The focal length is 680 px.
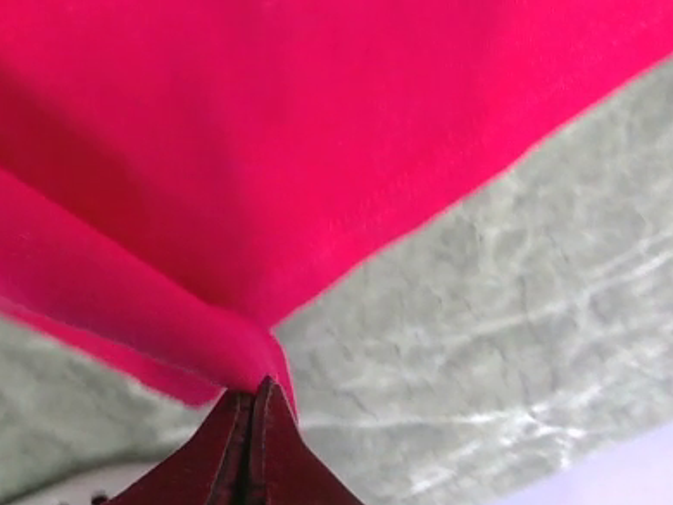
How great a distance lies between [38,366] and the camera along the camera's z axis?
16.8cm

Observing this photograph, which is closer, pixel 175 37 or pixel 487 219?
pixel 175 37

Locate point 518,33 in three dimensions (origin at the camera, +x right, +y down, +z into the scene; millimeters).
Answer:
(40, -48, 158)

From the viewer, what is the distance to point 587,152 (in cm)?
19.8

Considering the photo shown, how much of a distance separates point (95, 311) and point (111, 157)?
3.4 cm

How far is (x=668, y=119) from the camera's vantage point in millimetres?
203

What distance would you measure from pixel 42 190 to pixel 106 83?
0.087 feet

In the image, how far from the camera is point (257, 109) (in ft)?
0.471

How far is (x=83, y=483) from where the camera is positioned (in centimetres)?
20.3

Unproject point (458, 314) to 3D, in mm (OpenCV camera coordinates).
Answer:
(40, 21, 228)

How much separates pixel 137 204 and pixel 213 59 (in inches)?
1.41

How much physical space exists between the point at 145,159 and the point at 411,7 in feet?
0.204

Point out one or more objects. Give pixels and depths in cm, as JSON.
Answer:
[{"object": "table", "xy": [542, 333], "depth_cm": 25.8}]

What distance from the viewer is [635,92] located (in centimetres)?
18.9

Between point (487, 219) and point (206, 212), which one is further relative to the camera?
point (487, 219)

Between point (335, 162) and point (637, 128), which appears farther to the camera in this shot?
point (637, 128)

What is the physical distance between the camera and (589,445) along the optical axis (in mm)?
359

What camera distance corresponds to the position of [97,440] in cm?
19.7
